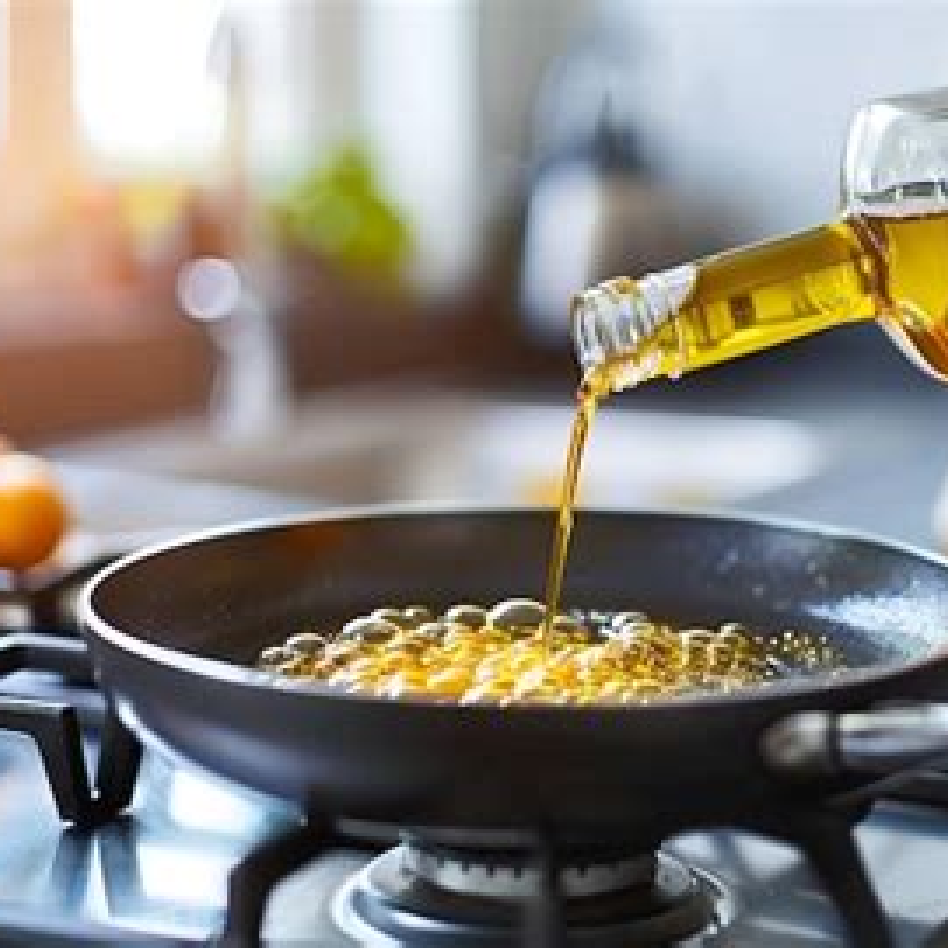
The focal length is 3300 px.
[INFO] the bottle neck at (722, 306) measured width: 1.3 inches.
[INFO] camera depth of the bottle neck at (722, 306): 40.9 inches.
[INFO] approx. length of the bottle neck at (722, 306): 3.9 inches.
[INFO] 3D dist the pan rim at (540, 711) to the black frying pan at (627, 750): 1.0 inches.
